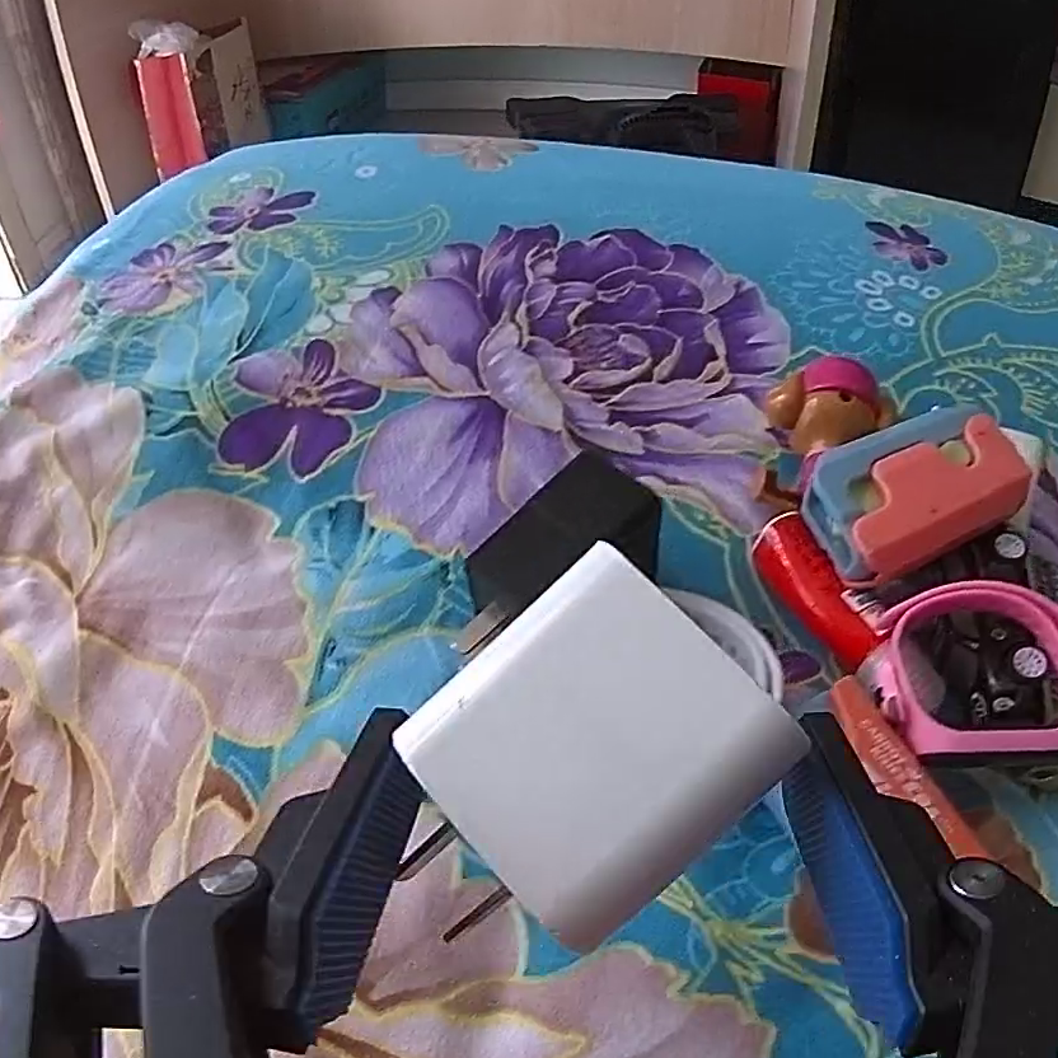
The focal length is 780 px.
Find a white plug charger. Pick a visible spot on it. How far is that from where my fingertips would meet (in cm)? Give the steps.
Where the fingertips would meet: at (593, 722), depth ~ 13.1 cm
White plug charger: at (600, 730), depth ~ 9.6 cm
Ahead = object depth - fingertip depth = 9.6 - 13.1 = -3.5 cm
Right of the fingertips ~ 0.1 cm
Down from the fingertips ~ -0.8 cm
Straight-line distance = sqrt(ahead**2 + right**2 + down**2) = sqrt((-3.5)**2 + 0.1**2 + (-0.8)**2) = 3.6 cm
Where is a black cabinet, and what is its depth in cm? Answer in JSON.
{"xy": [950, 5], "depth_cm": 94.0}
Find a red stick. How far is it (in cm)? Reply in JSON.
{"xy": [817, 597], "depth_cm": 22.2}
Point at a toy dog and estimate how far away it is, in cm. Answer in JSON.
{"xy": [829, 399], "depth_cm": 25.3}
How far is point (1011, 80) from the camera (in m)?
1.00
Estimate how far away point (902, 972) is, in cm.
6.9
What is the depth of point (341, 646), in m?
0.22
